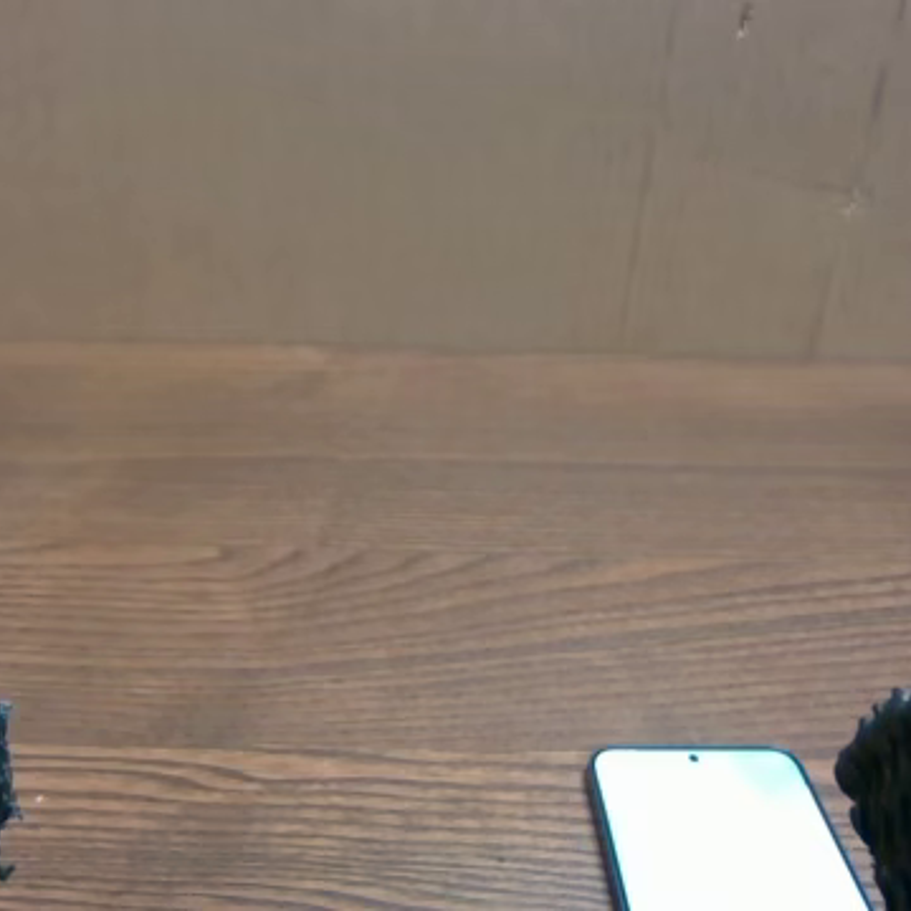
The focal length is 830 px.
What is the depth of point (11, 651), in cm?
33.8
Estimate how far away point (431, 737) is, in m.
0.30
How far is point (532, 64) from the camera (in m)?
0.53
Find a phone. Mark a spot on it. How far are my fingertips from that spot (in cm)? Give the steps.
Where the fingertips would meet: pixel (399, 748), depth ≈ 9.5 cm
Phone: pixel (712, 818), depth ≈ 27.2 cm
Ahead = object depth - fingertip depth = 27.2 - 9.5 = 17.7 cm
Right of the fingertips ≈ 10.2 cm
Down from the fingertips ≈ 8.7 cm
Straight-line distance = √(ahead² + right² + down²) = √(17.7² + 10.2² + 8.7²) = 22.2 cm
